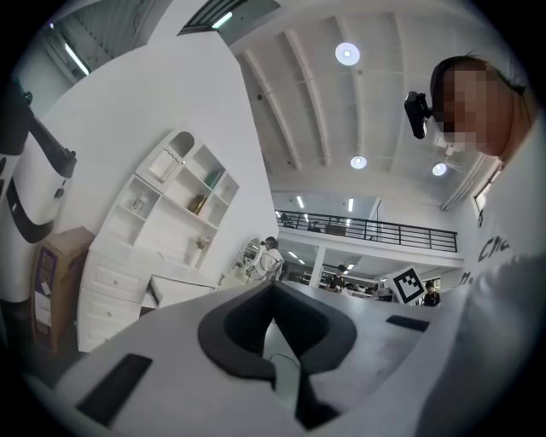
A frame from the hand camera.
lens-to-spot at (200,204) distance	1.24 m.
which farther the spot at (320,195) or the spot at (359,265)	The spot at (320,195).
line length the spot at (352,273) to the spot at (320,195)	4.39 m.
depth at the spot at (241,277)	2.03 m.
viewer distance to the spot at (213,160)	1.34 m.
closer to viewer the spot at (352,273) vs the spot at (165,205)	The spot at (165,205).
